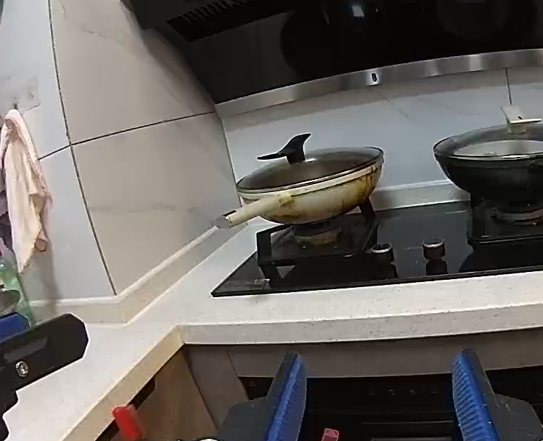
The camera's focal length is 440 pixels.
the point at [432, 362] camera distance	0.61 m
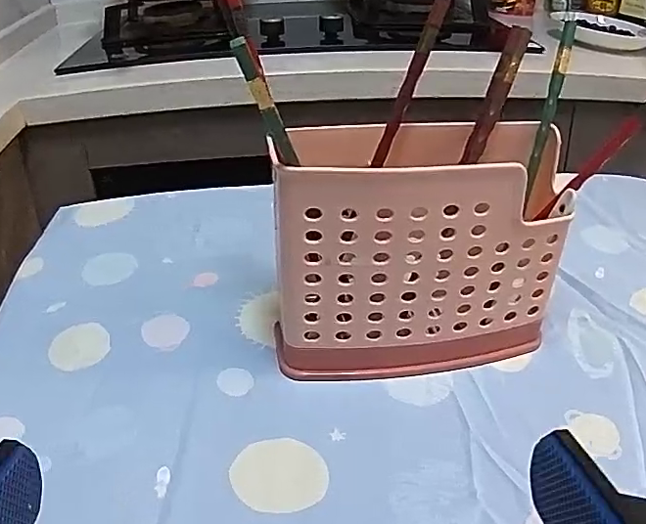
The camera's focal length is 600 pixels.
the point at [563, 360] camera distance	0.39 m
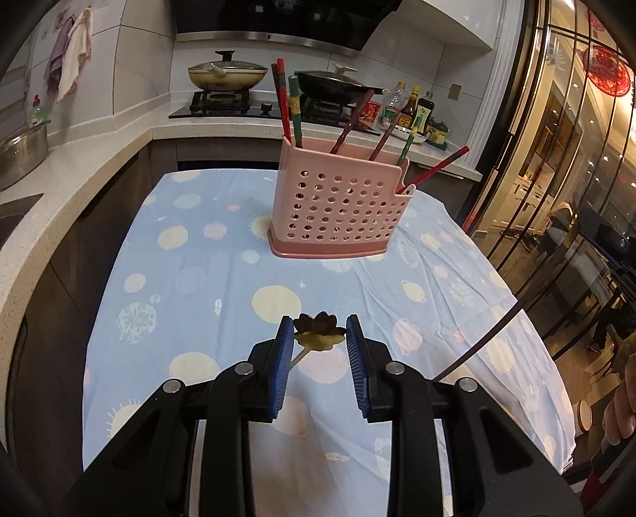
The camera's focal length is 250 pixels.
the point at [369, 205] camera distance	0.30 m
